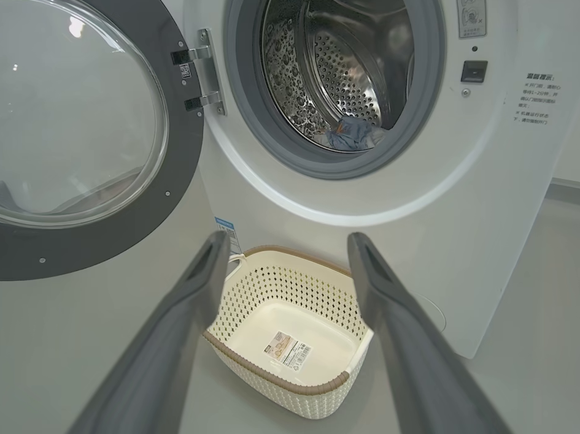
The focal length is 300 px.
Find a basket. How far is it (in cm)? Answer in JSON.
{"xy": [290, 335], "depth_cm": 62.0}
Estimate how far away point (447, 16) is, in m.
0.306
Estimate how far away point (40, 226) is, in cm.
39.0
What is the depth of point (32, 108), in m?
0.337
